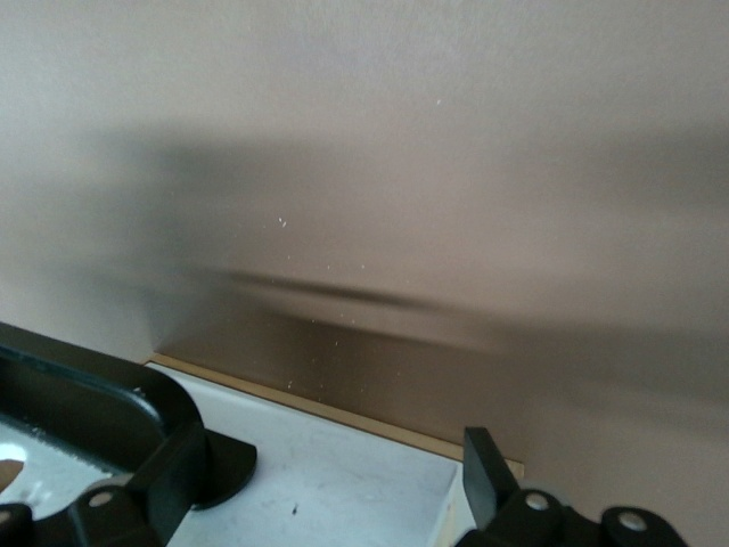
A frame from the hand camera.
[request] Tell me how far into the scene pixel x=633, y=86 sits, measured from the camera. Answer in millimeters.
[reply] 179
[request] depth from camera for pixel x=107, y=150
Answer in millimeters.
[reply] 337
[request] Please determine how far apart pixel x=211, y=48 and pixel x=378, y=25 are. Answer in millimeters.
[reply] 110
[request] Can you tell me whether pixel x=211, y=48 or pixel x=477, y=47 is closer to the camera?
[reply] pixel x=477, y=47
